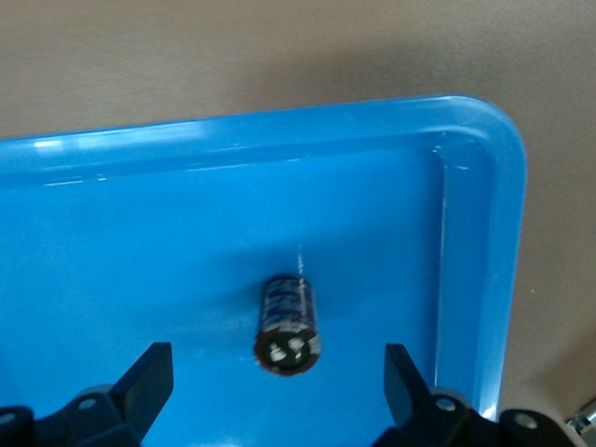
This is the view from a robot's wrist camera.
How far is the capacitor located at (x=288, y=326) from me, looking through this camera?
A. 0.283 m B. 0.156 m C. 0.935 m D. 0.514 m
B
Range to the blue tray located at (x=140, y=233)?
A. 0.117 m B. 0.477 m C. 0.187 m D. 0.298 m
C
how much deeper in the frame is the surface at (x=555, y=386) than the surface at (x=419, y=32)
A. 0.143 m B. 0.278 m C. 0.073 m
C
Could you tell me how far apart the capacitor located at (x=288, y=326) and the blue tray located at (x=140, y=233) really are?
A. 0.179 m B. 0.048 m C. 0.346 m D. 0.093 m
D
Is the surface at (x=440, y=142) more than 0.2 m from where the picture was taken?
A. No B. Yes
A
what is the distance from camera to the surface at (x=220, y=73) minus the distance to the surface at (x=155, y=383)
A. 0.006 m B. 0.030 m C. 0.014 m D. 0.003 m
B
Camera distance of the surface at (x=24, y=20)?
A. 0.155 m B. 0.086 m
A
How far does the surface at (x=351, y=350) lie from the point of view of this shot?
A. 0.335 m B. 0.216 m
B
